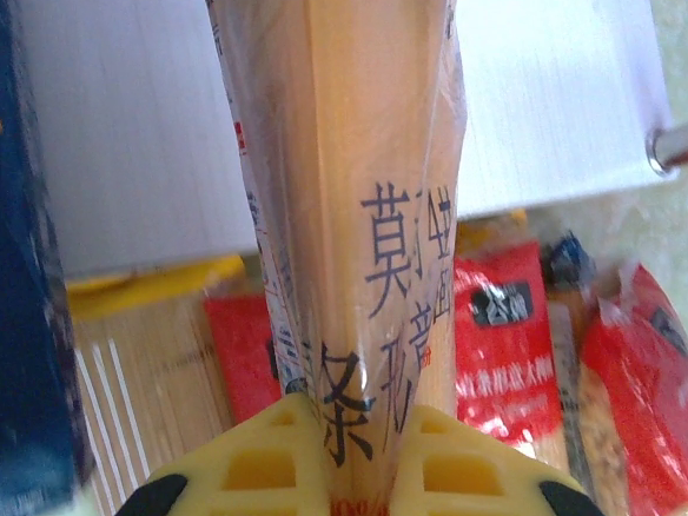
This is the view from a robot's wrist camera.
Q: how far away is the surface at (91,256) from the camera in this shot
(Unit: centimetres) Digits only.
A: 14.8
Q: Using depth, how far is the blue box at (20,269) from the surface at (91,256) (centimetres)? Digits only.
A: 3.7
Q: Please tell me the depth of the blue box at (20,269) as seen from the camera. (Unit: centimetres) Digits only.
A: 11.2
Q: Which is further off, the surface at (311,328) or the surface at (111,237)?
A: surface at (111,237)
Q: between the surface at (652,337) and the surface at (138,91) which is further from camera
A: surface at (652,337)
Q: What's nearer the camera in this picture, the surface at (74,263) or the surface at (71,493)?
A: surface at (71,493)
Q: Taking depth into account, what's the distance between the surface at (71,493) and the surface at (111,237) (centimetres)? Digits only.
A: 7.5
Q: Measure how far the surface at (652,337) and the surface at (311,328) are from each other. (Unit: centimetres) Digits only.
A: 26.0
